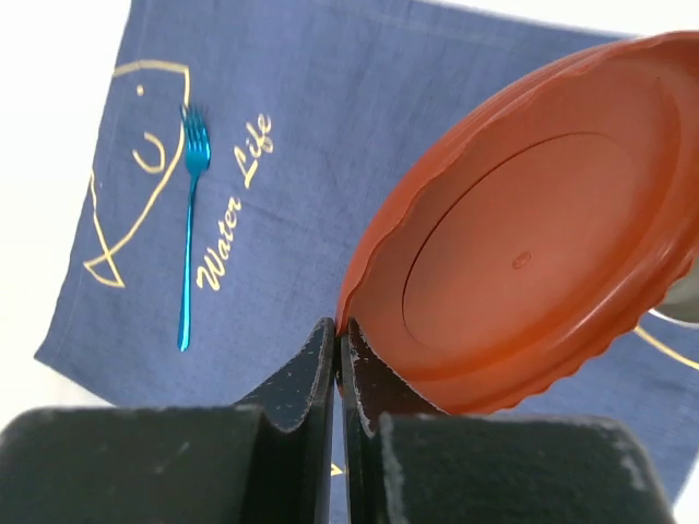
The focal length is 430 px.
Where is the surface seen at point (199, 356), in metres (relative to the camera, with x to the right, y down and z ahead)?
(-0.133, 0.080, 0.378)

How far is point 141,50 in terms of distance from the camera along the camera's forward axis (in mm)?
369

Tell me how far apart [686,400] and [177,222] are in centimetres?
40.5

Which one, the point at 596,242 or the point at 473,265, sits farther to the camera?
the point at 596,242

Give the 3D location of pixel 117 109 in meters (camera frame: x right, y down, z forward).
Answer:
(-0.209, -0.140, 0.381)

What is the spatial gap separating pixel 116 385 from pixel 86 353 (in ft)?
0.14

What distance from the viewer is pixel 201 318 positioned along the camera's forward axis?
37.4cm

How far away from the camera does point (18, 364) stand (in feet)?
1.43

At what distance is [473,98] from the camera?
30.4 cm

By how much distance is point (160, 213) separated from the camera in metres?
0.38

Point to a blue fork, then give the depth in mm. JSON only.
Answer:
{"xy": [191, 218], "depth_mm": 368}

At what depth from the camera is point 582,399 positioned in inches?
11.74

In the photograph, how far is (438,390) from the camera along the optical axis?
18.7 centimetres

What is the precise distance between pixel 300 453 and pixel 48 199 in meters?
0.47

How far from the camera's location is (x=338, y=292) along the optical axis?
0.34 meters

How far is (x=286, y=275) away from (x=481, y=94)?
200 millimetres

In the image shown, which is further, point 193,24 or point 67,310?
point 67,310

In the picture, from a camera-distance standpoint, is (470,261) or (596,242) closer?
(470,261)

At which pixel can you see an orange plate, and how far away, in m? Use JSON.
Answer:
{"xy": [524, 251], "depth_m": 0.165}
